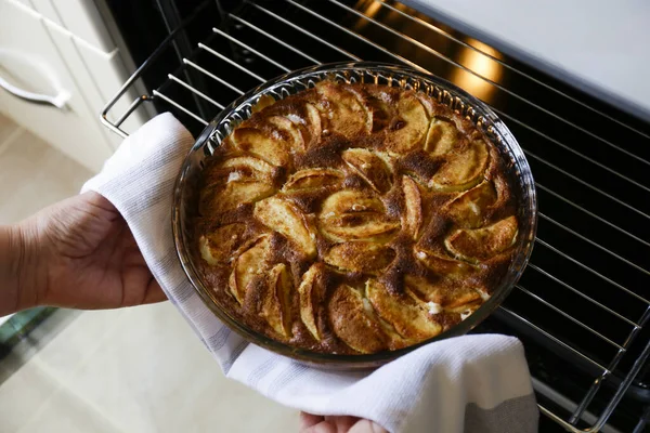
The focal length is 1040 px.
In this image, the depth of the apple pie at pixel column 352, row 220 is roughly 785 mm.
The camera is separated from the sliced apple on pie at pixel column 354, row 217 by 786 mm.
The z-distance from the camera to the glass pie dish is 866 mm.
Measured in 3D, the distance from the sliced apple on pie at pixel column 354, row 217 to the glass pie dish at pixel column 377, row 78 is 142 mm.
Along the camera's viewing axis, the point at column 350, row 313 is 751 mm out.
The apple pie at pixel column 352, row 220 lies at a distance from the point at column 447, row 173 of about 84 mm.
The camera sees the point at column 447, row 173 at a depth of 802 mm.
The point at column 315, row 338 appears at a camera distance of 752 mm.
